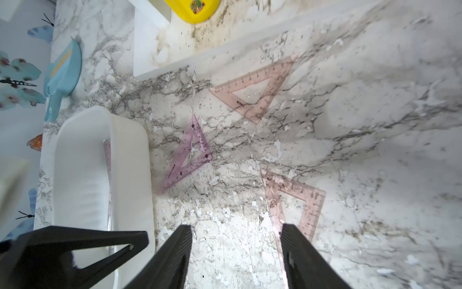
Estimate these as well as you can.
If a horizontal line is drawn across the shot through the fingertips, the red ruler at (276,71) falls above it.
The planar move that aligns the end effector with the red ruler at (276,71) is 51 mm to the right and 73 mm up.
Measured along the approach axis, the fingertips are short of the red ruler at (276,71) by 143 mm.
